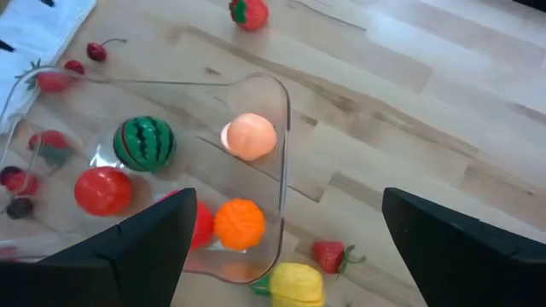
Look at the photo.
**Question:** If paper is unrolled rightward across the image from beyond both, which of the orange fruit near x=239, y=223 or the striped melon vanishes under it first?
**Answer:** the striped melon

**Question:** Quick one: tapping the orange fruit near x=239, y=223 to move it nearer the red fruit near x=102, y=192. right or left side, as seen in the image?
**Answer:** right

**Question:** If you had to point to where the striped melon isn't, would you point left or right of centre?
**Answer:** right

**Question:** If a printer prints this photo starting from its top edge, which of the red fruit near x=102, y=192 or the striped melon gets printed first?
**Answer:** the striped melon

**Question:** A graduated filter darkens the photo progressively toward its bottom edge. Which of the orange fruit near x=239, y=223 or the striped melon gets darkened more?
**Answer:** the orange fruit

